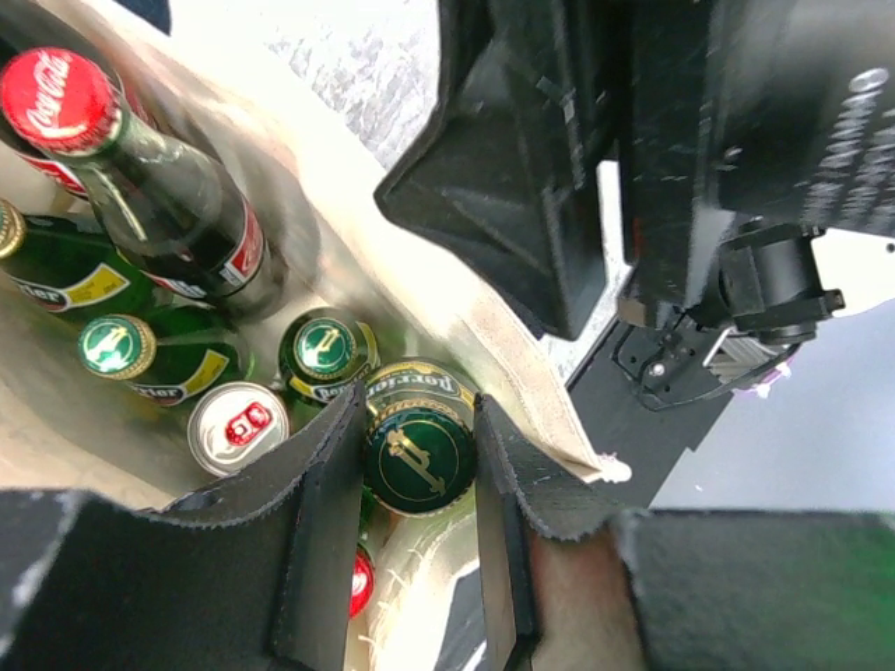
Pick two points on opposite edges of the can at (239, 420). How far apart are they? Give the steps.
Real size ≈ 5.1 cm
Endpoints: (192, 451), (277, 397)
Apparent size = √((277 - 192)² + (451 - 397)²) = 101 px
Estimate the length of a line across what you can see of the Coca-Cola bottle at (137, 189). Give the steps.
Real size ≈ 4.6 cm
Endpoints: (106, 229), (178, 140)
Apparent size = √((178 - 106)² + (229 - 140)²) = 114 px
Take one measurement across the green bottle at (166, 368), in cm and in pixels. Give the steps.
Real size ≈ 5.4 cm
Endpoints: (159, 310), (172, 405)
Apparent size = √((172 - 159)² + (405 - 310)²) = 96 px
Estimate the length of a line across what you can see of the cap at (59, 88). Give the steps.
Real size ≈ 2.7 cm
Endpoints: (59, 49), (59, 151)
Apparent size = 151 - 49 = 102 px
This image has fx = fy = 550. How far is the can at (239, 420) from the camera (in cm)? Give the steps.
Depth = focal length × real size / apparent size = 550 × 5.1 / 101 = 27.8 cm
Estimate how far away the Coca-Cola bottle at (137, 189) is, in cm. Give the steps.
Depth = focal length × real size / apparent size = 550 × 4.6 / 114 = 22.2 cm
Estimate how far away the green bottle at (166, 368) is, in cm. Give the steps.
Depth = focal length × real size / apparent size = 550 × 5.4 / 96 = 30.9 cm
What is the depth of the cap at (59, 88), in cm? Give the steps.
Depth = focal length × real size / apparent size = 550 × 2.7 / 102 = 14.6 cm
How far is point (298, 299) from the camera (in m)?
0.43
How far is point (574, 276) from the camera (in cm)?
12.3
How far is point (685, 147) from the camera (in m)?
0.08
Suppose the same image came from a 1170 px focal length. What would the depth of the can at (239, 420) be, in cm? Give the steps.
Depth = focal length × real size / apparent size = 1170 × 5.1 / 101 = 59.1 cm
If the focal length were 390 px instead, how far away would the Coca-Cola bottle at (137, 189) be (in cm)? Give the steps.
Depth = focal length × real size / apparent size = 390 × 4.6 / 114 = 15.7 cm
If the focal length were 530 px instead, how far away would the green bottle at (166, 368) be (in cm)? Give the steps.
Depth = focal length × real size / apparent size = 530 × 5.4 / 96 = 29.8 cm
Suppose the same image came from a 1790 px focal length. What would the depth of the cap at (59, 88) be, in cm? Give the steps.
Depth = focal length × real size / apparent size = 1790 × 2.7 / 102 = 47.4 cm
